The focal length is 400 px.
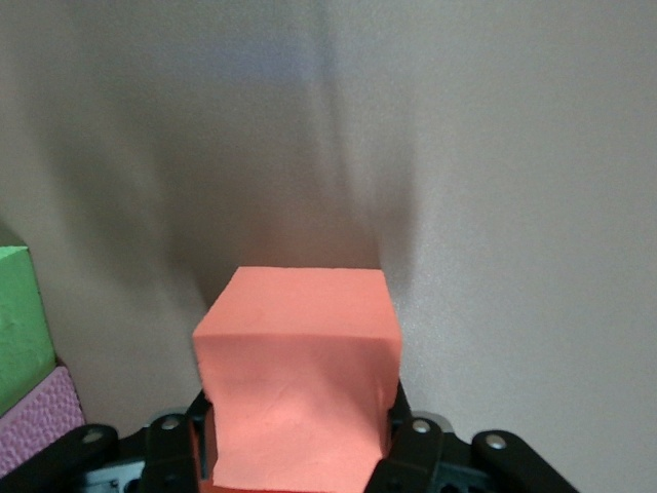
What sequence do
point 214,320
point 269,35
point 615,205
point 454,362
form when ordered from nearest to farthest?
point 214,320 → point 269,35 → point 615,205 → point 454,362

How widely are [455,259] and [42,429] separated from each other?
0.625ft

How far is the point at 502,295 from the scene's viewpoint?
0.176 m

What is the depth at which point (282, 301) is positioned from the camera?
13.3 cm

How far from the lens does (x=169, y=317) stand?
6.96 inches

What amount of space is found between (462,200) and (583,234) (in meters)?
0.055

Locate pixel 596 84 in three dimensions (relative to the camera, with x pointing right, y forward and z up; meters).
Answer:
(0.100, 0.148, 0.062)

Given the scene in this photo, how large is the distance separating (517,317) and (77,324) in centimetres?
19.9

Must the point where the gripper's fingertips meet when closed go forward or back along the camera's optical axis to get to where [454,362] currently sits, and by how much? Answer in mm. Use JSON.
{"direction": "forward", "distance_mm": 22}

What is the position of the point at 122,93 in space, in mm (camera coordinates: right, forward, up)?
(-77, 146, 58)

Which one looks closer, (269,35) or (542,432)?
(269,35)

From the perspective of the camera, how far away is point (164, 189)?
6.22 inches

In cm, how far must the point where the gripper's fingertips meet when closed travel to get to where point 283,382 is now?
5.3

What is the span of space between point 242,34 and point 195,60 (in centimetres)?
1.9

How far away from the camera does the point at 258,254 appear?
0.168 meters

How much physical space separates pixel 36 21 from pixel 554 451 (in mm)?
295

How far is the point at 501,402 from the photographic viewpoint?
195mm

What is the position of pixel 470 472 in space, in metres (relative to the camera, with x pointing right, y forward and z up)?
(0.036, 0.103, -0.058)

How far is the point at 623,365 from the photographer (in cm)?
18.9

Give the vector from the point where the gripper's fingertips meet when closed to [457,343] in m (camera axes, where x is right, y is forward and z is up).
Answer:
(0.068, 0.019, 0.019)

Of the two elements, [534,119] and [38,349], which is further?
[38,349]

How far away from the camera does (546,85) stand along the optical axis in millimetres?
148

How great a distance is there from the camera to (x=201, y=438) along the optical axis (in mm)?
120

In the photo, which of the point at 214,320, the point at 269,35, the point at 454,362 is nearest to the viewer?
the point at 214,320

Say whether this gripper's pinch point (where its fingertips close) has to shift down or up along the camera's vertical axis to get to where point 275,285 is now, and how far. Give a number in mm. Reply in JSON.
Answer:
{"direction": "up", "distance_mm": 50}

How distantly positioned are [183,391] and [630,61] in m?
0.232
